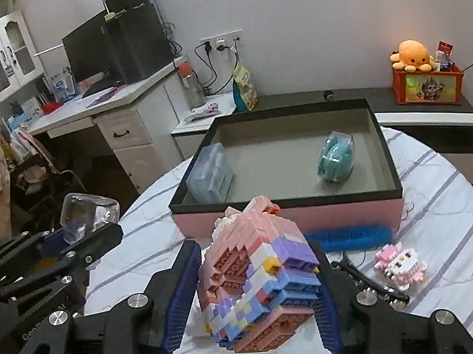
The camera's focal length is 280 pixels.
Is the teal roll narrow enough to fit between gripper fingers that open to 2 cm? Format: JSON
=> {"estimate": false}
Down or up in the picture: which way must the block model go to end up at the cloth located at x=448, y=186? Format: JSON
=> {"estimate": "up"}
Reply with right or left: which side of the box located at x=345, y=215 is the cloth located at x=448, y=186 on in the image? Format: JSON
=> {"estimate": "right"}
